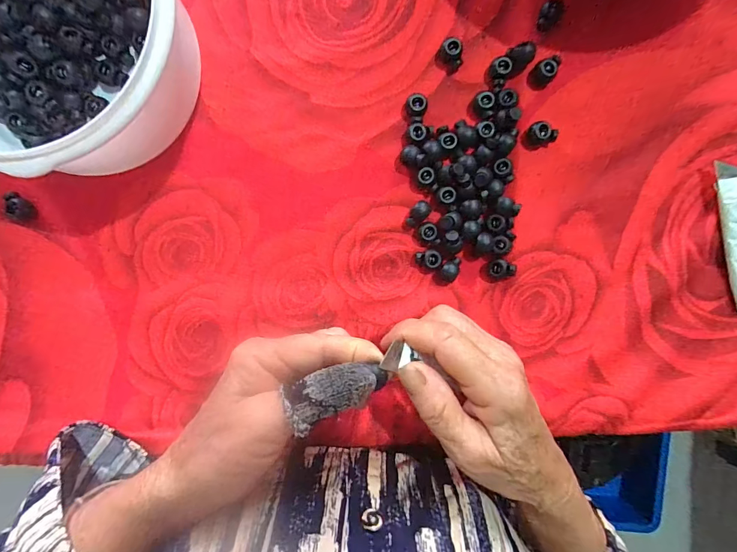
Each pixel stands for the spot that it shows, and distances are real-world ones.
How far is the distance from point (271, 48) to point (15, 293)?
0.247m

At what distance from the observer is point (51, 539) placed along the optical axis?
0.190 metres

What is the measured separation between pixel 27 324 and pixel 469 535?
318 mm

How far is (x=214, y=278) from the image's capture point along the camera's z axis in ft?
0.854

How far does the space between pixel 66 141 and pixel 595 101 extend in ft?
1.077

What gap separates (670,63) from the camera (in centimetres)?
26.0

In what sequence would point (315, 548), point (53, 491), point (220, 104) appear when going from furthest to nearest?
point (220, 104)
point (53, 491)
point (315, 548)

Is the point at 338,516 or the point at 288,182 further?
the point at 288,182

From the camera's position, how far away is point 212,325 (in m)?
0.258

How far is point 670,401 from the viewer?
0.868 ft

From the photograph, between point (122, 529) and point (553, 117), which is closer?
point (122, 529)

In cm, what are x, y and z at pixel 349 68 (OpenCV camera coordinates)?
(-1.3, -14.7, 25.5)

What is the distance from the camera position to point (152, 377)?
0.842 feet

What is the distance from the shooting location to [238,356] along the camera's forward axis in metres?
0.191

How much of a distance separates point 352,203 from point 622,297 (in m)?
0.204

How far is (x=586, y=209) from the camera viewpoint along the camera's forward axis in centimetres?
25.9

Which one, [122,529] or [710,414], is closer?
[122,529]

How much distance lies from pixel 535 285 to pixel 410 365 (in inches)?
4.92

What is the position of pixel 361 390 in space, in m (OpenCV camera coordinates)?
(-0.003, 0.056, 0.176)

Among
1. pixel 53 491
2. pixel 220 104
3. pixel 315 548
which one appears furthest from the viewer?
pixel 220 104

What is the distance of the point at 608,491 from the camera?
0.569m

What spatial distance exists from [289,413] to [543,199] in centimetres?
21.9

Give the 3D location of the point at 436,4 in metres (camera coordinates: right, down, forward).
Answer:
(0.048, -0.191, 0.255)
